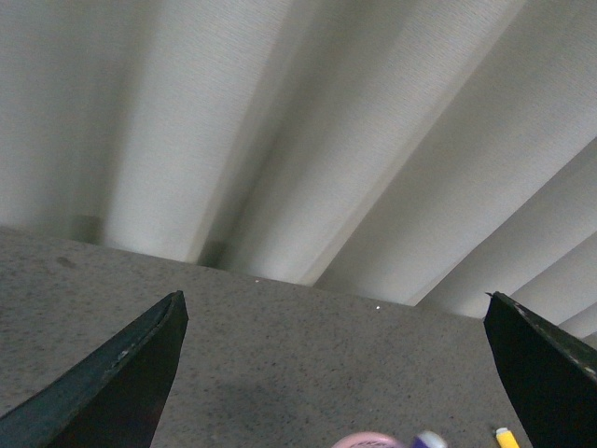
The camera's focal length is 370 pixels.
closest to lens, the point at (414, 318) or the point at (130, 285): the point at (130, 285)
the point at (190, 34) camera range: 23.7 cm
depth to the point at (381, 146): 30.8 cm
the point at (472, 153) depth value: 36.7 cm
